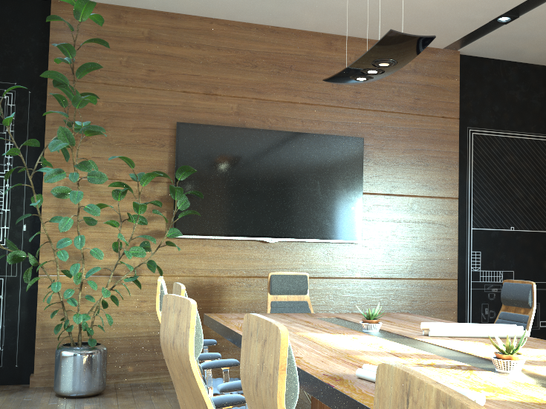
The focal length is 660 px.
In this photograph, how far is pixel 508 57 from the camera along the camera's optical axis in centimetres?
782

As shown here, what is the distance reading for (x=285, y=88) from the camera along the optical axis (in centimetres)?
706

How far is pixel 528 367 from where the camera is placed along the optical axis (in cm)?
291

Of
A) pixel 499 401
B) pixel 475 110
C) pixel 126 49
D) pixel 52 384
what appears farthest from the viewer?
pixel 475 110

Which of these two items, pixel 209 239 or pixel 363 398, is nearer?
pixel 363 398

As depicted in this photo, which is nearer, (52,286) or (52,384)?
(52,286)

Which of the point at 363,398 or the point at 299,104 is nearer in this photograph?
the point at 363,398

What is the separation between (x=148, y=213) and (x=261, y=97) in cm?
170

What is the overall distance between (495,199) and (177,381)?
241 inches

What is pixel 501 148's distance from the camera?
25.7 ft

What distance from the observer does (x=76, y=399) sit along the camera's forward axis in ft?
18.7

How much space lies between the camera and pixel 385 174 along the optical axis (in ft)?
23.9

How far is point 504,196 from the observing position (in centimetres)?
780

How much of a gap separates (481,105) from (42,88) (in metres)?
4.89

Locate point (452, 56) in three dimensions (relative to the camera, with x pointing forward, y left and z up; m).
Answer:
(7.62, -2.09, 1.74)

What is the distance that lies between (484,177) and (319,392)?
19.1ft

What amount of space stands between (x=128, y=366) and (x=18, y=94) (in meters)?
2.82

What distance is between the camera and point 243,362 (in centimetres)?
178

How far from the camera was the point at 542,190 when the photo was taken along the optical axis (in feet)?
26.1

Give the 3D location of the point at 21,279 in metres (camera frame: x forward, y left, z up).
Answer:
(6.35, 2.38, -0.71)

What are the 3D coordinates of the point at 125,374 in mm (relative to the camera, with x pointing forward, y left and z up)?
(6411, 1425, -1644)

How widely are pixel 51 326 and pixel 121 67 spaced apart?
2.60 meters

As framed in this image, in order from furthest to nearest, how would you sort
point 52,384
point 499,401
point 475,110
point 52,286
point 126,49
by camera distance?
1. point 475,110
2. point 126,49
3. point 52,384
4. point 52,286
5. point 499,401
